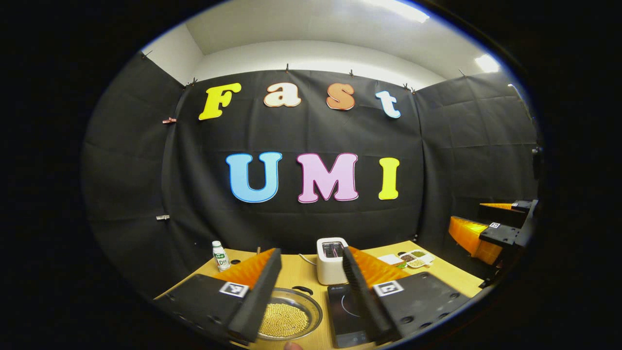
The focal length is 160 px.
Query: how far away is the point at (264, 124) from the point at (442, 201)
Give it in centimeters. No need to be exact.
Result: 129 cm.
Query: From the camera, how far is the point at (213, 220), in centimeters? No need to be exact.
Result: 79 cm.
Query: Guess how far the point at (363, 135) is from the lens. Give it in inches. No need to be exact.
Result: 36 in.
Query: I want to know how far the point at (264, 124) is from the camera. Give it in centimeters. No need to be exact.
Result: 87 cm.
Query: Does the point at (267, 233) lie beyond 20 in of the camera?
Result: Yes.
